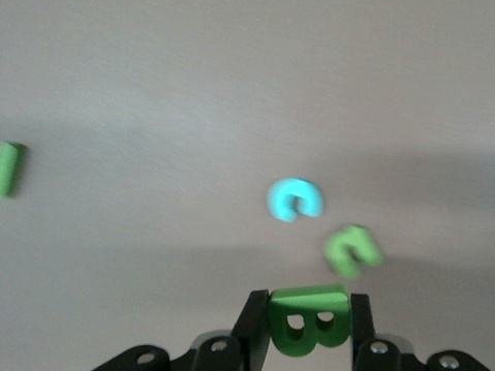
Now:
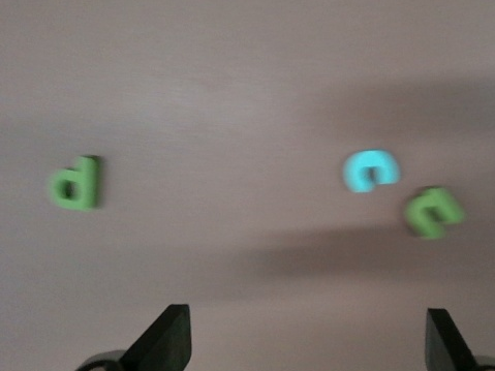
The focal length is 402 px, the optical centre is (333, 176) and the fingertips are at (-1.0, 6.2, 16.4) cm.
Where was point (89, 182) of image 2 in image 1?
[6, 170]
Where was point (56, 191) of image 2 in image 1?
out of view
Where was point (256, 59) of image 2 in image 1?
[202, 75]
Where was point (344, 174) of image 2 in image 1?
[269, 198]
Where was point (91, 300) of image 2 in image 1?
out of view
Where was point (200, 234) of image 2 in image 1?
[114, 237]
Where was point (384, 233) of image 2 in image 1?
[302, 264]
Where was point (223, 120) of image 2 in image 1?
[158, 128]
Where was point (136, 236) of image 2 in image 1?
[46, 231]
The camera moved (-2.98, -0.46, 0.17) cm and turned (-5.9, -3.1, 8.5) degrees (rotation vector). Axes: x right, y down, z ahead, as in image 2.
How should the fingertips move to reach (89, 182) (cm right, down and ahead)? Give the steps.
Match in image 1: (6, 170)
Lens distortion: small
With the camera's turn undone = (6, 170) rotated by (5.9, 3.1, -8.5) degrees = (40, 175)
Disparity in x = 40 - 89 = -49 px
Pixels from centre = 40 - 333 = -293 px
Depth = (focal length * move right - pixels from centre * move ahead) / disparity = (402 * (-2.98) - (-293) * 0.17) / (-49) = (-1197.96 - (-49.81)) / (-49) = -1148.15 / (-49) = 23.4 cm
Right of the camera = (x - centre x) * depth / focal length = (89 - 333) * 23.4 / 402 = -14.2 cm
Down from the camera = (y - centre y) * depth / focal length = (182 - 176) * 23.4 / 402 = 0.3 cm
Offset = (right, down, depth) - fingertips = (-14.2, 0.3, 23.4) - (-1.0, 6.2, 16.4) = (-13.2, -5.9, 7.0) cm
Between the fingers? no
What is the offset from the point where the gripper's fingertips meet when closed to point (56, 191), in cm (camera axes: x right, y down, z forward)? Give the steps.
Match in image 1: out of view, so can't triangulate
Depth ≈ 23.2 cm
Right of the camera ≈ -16.2 cm
Down from the camera ≈ 0.9 cm
Offset = (right, down, depth) - fingertips = (-16.2, 0.9, 23.2) - (-1.0, 6.2, 16.4) = (-15.2, -5.3, 6.8) cm
Between the fingers? no
